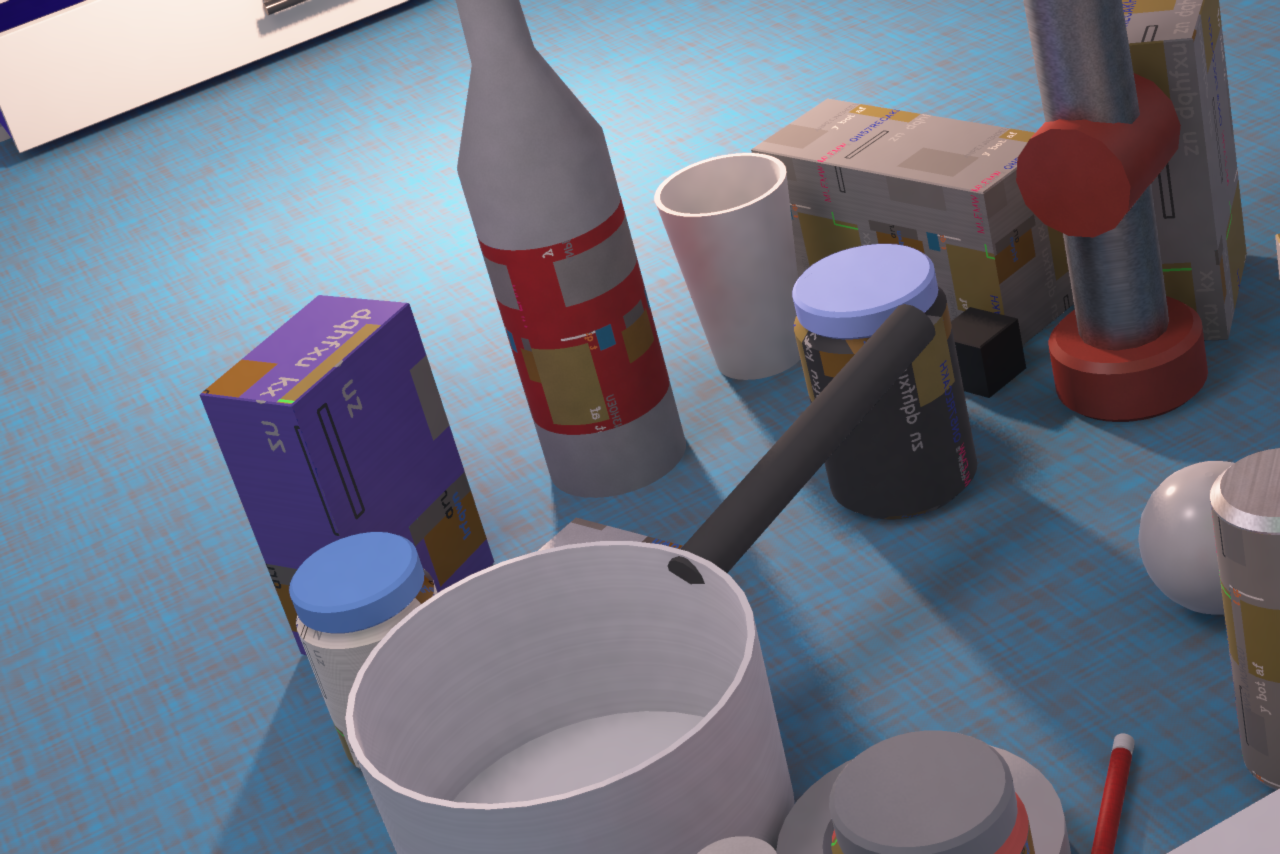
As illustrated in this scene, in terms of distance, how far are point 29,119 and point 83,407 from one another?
0.472 metres

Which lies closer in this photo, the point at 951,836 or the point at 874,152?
the point at 951,836

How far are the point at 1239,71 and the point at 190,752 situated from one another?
801 mm

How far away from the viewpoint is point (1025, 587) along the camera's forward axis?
1.028 metres

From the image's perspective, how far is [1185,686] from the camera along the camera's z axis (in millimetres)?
944

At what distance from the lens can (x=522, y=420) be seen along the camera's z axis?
1271 millimetres

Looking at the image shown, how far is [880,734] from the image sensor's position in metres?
0.964

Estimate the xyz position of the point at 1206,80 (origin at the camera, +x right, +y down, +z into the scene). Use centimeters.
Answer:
(28.3, -17.3, 111.7)

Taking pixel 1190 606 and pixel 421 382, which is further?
pixel 421 382

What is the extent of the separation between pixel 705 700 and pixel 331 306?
0.273m

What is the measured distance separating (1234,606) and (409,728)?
0.349 meters

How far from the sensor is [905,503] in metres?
1.087

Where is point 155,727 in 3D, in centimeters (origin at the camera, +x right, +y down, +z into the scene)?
(-23.8, 14.8, 109.8)

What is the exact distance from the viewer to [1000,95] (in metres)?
1.492

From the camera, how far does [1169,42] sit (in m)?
1.086

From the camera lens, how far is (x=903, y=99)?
152.3 cm

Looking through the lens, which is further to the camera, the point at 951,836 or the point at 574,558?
the point at 574,558
